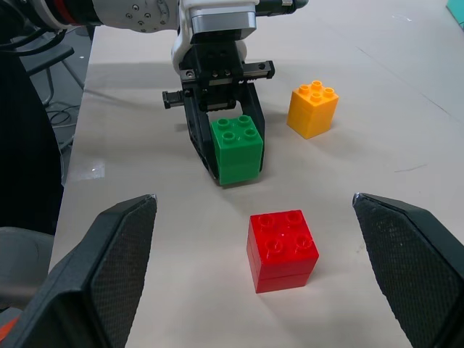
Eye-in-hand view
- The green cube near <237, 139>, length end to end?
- 1.8 inches.
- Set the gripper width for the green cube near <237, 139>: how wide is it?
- 1.3 inches.
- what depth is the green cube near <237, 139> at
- 7.6 inches.
